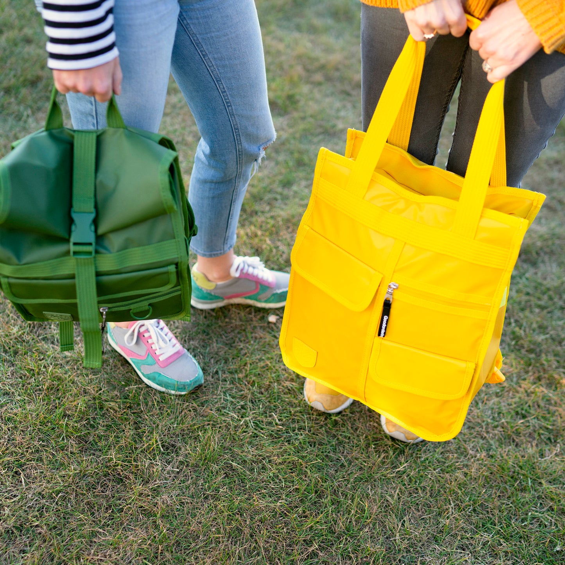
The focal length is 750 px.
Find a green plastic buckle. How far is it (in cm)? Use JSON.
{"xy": [82, 234], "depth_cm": 128.1}
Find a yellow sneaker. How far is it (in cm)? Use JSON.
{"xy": [325, 398], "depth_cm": 165.8}
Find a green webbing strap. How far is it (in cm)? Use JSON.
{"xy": [86, 244], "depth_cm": 128.8}
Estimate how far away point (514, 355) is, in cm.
187.6
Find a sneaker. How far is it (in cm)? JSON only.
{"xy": [241, 286], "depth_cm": 185.9}
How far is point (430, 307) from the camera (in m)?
1.362
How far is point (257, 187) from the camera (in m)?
2.284
